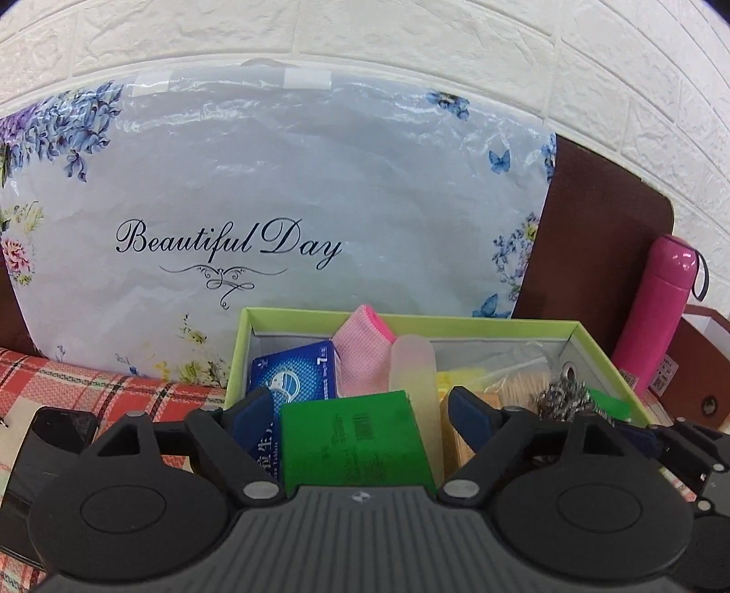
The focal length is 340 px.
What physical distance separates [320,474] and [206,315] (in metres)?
0.179

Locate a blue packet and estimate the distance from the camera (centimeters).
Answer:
[297, 374], 19.0 centimeters

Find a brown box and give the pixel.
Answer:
[703,374]

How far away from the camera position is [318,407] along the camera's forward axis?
5.26 inches

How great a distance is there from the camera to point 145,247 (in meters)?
0.210

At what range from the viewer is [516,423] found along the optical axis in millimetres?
90

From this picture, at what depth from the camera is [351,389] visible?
0.200 meters

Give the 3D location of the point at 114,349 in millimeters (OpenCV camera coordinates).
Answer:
(-226, 38, 252)

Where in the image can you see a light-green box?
(411, 319)

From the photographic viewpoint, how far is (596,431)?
3.02 inches

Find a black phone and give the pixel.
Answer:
[50, 447]

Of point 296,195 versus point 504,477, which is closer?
point 504,477

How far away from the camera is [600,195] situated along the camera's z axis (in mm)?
227

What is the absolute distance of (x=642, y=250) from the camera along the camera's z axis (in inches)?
10.19

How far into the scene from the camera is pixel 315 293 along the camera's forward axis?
0.244 m

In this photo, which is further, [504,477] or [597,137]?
[597,137]

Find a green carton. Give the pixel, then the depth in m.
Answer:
[356,438], 0.123 m

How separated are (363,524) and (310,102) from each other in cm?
21.0

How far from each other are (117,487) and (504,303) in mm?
281

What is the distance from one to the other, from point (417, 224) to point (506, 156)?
3.28 inches

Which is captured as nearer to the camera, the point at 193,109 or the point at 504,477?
the point at 504,477

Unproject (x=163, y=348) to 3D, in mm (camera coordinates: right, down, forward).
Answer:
(-169, 34, 257)

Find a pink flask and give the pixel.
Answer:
(657, 310)
